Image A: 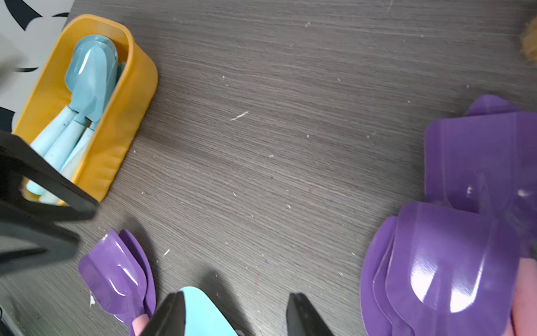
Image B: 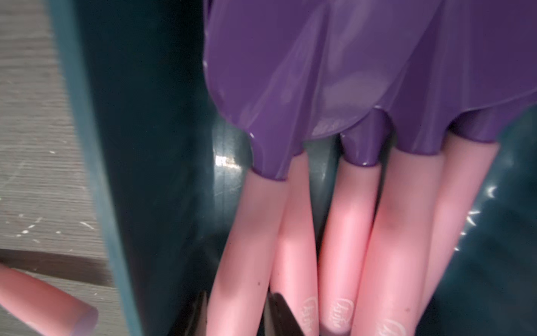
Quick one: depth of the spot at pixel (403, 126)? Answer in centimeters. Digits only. 9.3
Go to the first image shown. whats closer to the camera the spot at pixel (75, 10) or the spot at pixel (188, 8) spot at pixel (188, 8)
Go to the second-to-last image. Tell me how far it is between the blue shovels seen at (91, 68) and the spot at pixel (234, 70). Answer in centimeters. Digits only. 19.3
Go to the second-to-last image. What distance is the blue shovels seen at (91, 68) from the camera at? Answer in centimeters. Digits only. 31.3
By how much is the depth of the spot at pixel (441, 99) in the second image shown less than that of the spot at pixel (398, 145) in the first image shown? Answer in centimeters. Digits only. 16.1
